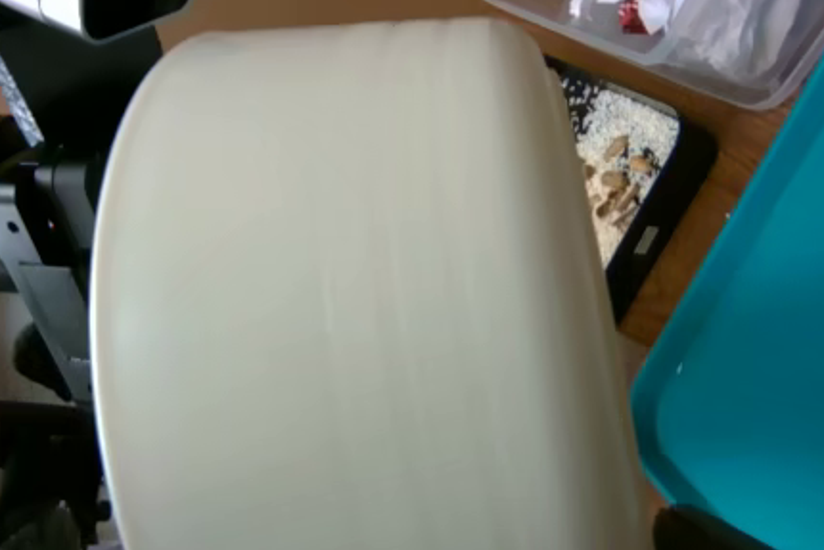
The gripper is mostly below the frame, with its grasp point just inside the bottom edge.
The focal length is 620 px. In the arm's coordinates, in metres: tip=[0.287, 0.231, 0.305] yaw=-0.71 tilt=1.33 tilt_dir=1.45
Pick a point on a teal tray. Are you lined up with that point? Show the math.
Teal tray: pixel (805, 401)
Where the gripper would land if lowered vertically: right of the image
Error right in the image ≈ -0.107 m
Error up in the image ≈ 0.110 m
Image right, in the arm's axes = (cos(yaw), sin(yaw)) = (cos(-0.71), sin(-0.71)) = (0.758, -0.652)
Image up, in the arm's axes = (-sin(yaw), cos(yaw)) = (0.652, 0.758)
Move = error right × image right + error up × image up = -0.107 × (0.758, -0.652) + 0.110 × (0.652, 0.758) = (-0.009, 0.153) m
Target = tip + move = (0.287, 0.231) + (-0.009, 0.153) = (0.278, 0.384) m
Distance to move = √((-0.009)² + 0.153²) = 0.153 m
Lined up (within 0.02 m)? 0.153 ≥ 0.02, so no
